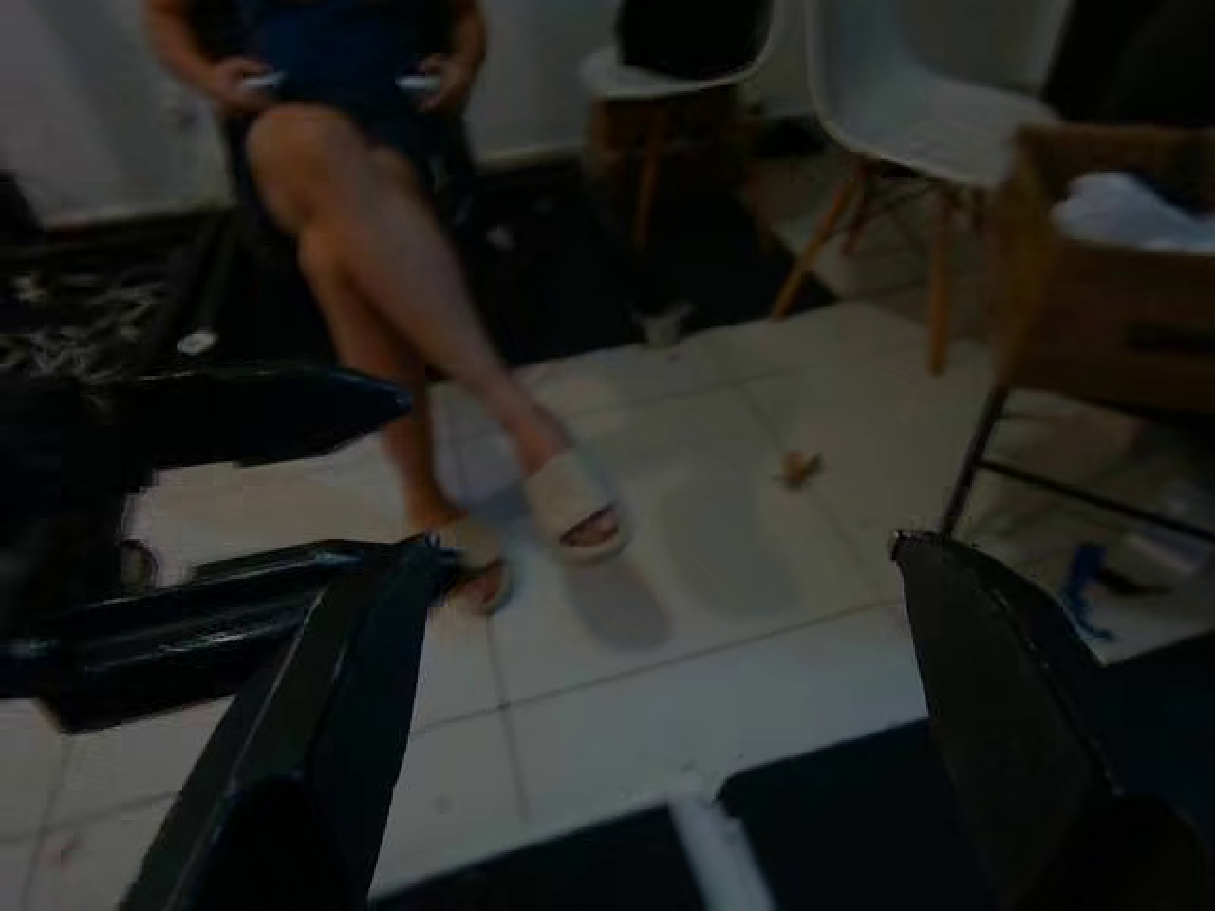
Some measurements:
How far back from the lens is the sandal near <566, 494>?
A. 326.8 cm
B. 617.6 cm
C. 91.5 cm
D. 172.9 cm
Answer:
C.
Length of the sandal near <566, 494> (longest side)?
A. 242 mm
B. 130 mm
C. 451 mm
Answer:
B.
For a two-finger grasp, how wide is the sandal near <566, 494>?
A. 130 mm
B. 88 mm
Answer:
B.
